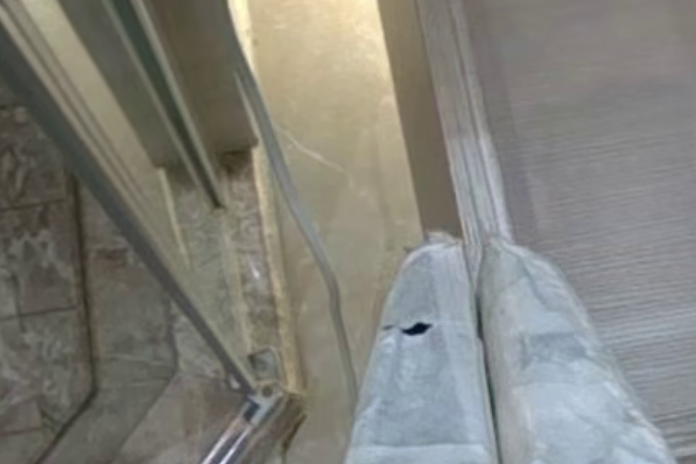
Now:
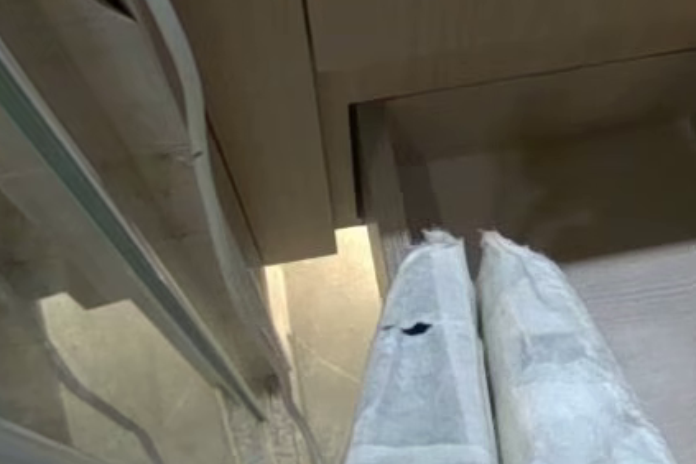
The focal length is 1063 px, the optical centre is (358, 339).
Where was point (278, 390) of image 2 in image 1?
[242, 170]
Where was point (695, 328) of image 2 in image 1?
out of view
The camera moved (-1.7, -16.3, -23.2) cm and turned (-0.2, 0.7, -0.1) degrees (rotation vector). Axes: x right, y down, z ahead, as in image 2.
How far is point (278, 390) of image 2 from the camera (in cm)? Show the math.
In image 1: (242, 170)
Lens distortion: small
With the camera's turn undone = (242, 170) rotated by (0.2, -0.7, 0.1) degrees = (229, 166)
Shift in y = 166 - 390 = -224 px
Pixels from centre = 166 - 339 = -173 px
Depth = (focal length × move down - pixels from centre × move ahead) / shift = (1063 × (-16.3) - (-173) × (-23.2)) / (-224) = (-17326.9 - 4013.6) / (-224) = -21340.5 / (-224) = 95.3 cm
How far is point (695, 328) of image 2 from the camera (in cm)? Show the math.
In image 1: out of view, so can't triangulate
Depth by eye ≈ 74.5 cm
